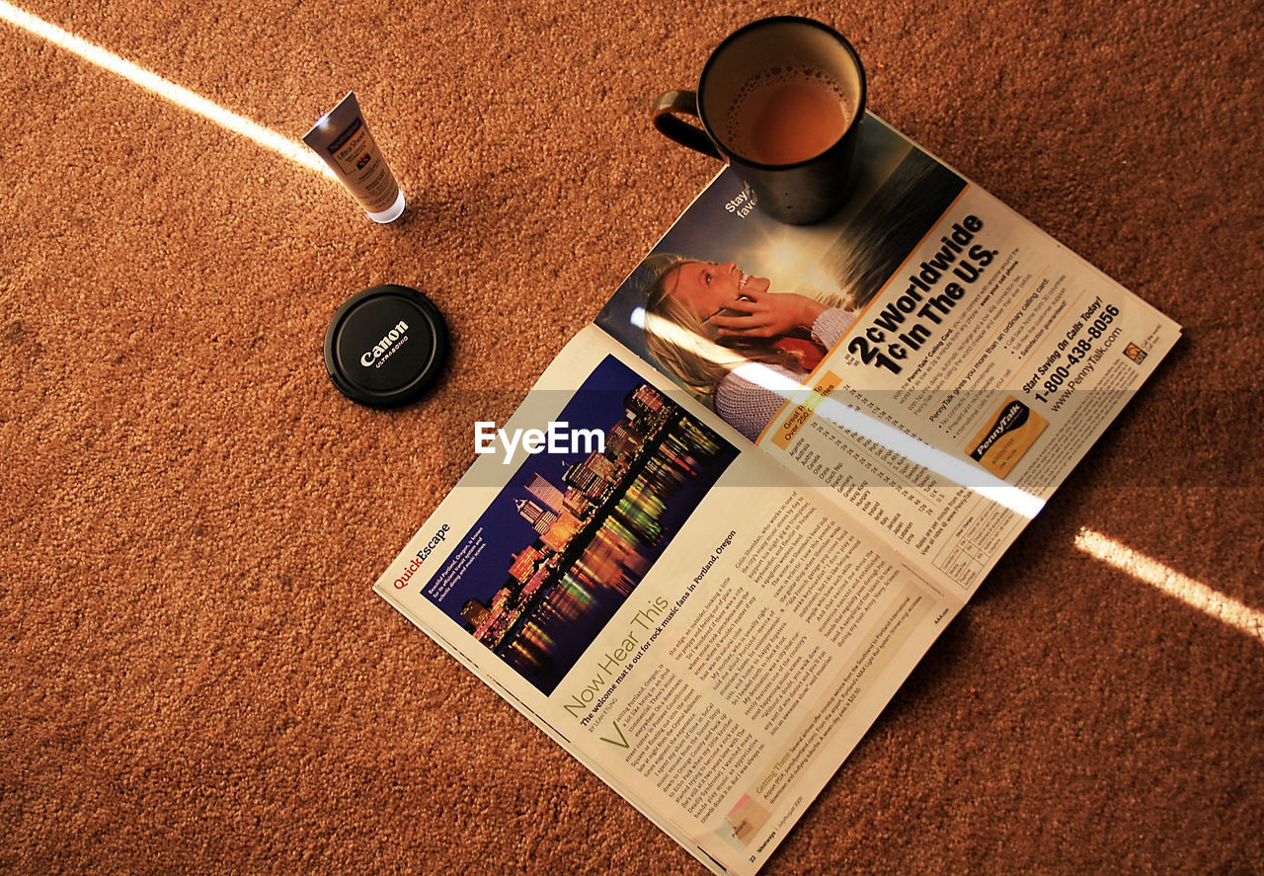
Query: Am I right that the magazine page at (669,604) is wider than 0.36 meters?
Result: No
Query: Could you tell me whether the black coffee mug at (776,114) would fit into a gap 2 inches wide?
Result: No
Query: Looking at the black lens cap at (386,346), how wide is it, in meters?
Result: 0.074 meters
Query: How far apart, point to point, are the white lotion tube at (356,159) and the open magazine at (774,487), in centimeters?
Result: 29.0 centimeters
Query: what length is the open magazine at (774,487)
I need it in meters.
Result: 0.394 meters
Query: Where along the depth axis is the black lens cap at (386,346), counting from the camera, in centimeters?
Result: 61.5 centimeters
